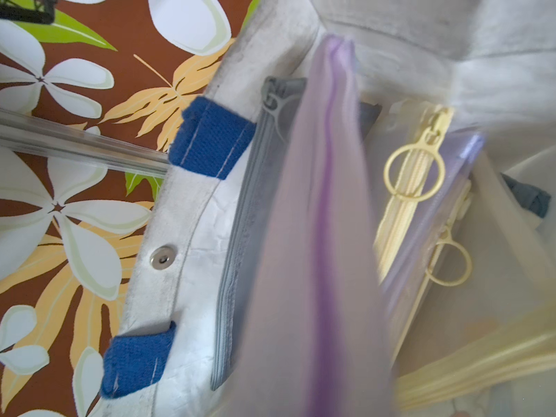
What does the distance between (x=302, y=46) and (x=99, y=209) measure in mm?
434

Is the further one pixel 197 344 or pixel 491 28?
pixel 197 344

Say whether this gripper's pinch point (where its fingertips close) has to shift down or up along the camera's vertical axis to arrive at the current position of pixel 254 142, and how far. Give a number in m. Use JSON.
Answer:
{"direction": "up", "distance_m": 0.083}

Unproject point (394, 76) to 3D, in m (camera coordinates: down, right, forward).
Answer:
(-0.057, 0.054, 0.104)

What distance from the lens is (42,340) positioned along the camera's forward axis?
29.9 centimetres

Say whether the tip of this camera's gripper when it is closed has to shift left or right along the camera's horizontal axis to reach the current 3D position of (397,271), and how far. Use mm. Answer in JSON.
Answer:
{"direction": "right", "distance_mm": 59}

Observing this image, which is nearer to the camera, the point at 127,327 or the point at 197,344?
the point at 127,327

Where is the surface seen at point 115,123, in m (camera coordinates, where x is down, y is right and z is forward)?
(-0.132, -0.270, 0.399)

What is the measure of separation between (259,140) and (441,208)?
0.100 meters

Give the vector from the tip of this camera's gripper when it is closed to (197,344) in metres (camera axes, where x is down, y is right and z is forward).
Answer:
(0.049, -0.066, 0.089)

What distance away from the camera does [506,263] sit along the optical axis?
0.099 m

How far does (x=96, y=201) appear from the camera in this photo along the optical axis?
0.404 meters

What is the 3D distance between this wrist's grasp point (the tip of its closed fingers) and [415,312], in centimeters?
9.1

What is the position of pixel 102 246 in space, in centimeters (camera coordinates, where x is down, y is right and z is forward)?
(5.7, -27.9, 38.7)

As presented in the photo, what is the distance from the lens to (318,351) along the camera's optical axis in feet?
0.292

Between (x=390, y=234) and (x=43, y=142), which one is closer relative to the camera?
(x=390, y=234)

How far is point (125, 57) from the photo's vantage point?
12.01 inches

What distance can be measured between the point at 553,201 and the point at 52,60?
0.468m

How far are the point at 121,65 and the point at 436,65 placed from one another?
1.219ft

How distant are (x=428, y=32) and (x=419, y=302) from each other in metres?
0.129

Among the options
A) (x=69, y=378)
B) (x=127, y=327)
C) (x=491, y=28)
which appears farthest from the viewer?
(x=69, y=378)

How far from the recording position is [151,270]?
0.148m

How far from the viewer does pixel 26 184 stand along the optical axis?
0.341m

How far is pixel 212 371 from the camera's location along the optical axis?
199 mm

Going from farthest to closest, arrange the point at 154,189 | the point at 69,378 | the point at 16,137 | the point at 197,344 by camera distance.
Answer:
the point at 154,189 > the point at 16,137 > the point at 69,378 > the point at 197,344

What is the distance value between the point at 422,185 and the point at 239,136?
9.5 cm

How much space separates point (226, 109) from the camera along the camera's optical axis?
4.72 inches
